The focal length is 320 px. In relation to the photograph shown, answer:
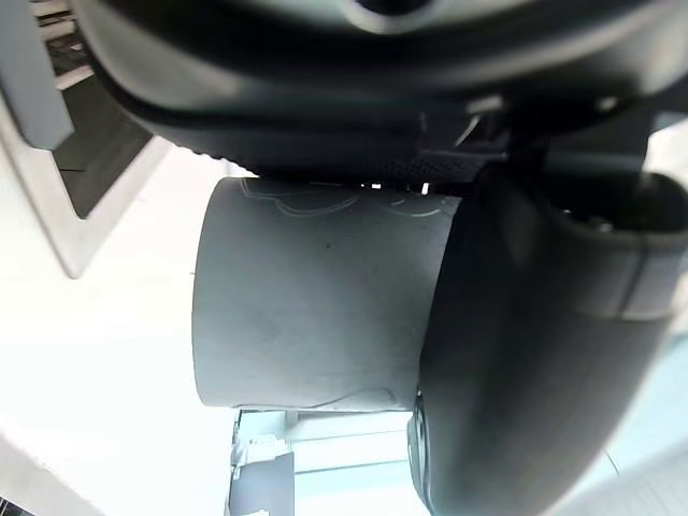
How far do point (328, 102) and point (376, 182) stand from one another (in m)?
0.036

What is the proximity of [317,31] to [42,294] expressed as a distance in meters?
0.222

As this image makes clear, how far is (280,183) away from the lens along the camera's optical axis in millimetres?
81

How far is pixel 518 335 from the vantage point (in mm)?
47

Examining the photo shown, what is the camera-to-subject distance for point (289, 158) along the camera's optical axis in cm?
6.6

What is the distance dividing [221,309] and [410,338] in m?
0.043

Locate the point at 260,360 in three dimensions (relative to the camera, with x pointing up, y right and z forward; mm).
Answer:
(-20, -22, 74)

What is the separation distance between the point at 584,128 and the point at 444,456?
0.208ft

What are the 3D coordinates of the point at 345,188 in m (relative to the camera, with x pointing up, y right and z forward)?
(0.022, -0.003, 0.083)

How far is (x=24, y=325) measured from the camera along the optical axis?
0.163 metres

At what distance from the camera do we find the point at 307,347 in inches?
2.88

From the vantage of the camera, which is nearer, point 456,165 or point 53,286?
point 456,165

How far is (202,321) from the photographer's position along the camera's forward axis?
0.071 m

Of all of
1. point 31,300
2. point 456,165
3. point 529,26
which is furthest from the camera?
point 31,300

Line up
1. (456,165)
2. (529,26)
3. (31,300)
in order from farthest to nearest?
(31,300) → (456,165) → (529,26)

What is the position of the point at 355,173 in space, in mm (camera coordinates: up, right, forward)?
(24, -1, 76)

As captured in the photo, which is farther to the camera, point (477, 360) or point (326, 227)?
point (326, 227)

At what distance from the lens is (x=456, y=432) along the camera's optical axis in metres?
0.062

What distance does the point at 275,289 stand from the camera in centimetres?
7.2

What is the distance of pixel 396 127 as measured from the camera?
2.01 inches

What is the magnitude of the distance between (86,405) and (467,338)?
28.5cm

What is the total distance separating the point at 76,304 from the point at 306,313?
0.732 feet

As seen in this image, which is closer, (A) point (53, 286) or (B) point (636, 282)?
(B) point (636, 282)
